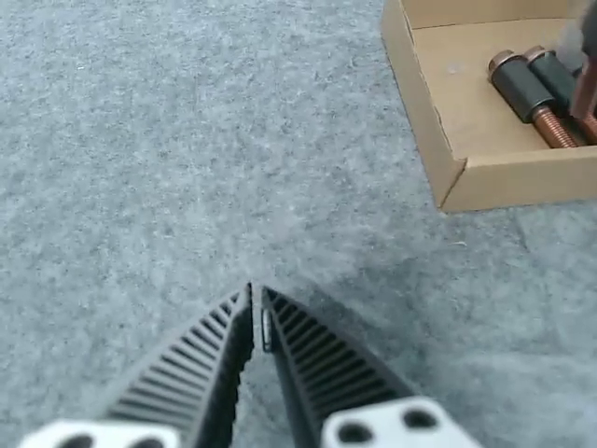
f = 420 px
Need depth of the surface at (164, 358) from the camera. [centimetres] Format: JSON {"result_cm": 9.1}
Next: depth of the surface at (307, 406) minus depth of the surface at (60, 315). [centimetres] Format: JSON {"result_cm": -11.4}
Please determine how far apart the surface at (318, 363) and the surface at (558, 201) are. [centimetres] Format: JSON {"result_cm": 17.5}
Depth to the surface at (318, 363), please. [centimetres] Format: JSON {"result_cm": 9.2}
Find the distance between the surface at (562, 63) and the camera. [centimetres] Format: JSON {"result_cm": 24.2}
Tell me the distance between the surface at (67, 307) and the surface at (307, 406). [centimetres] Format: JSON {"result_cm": 15.9}
